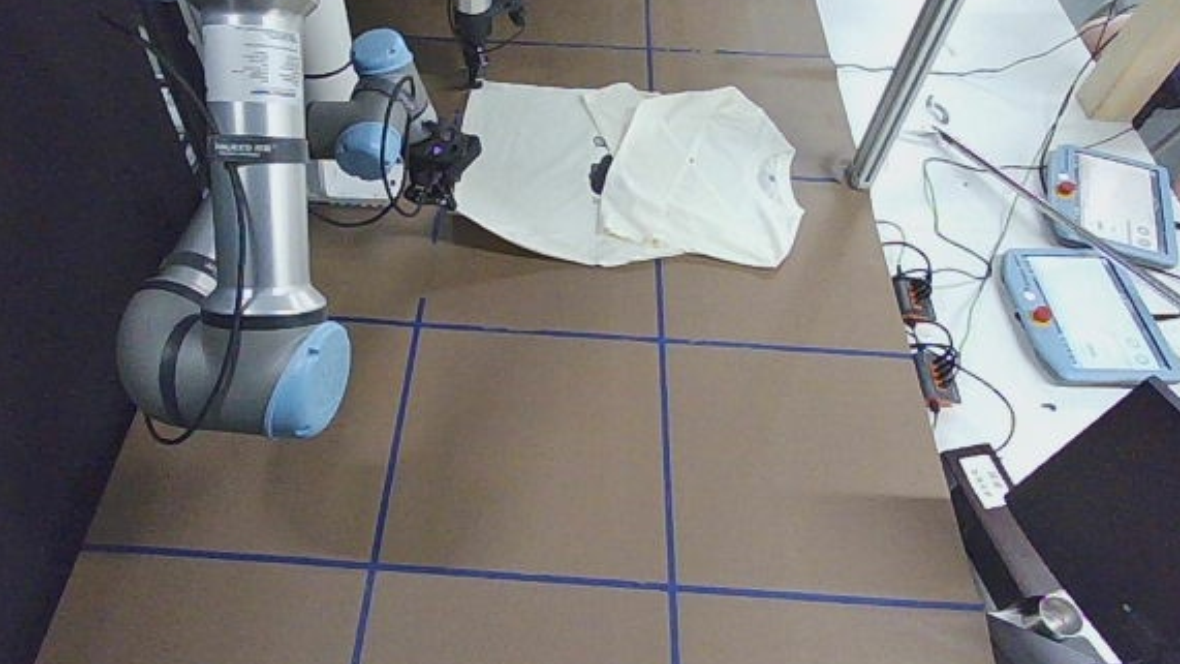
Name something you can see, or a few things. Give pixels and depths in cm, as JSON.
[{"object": "silver metal cup", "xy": [1061, 619], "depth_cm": 105.6}, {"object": "black monitor", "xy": [1106, 511], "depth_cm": 86.3}, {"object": "long reacher grabber tool", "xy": [1059, 212], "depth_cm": 149.2}, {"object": "aluminium frame post", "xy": [924, 50], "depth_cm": 119.4}]
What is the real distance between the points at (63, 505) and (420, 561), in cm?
51.1
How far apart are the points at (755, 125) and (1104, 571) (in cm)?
98.9
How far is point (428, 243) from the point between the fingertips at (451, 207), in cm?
10.2
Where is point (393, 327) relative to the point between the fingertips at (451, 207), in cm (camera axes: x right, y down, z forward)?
-9.2, 20.2, -3.1
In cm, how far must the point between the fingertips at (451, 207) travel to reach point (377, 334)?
24.5
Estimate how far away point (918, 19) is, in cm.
117.5
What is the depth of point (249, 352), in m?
0.694
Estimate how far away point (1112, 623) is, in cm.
90.7
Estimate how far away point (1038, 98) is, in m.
1.766
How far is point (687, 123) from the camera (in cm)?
153.6
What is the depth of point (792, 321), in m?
1.256
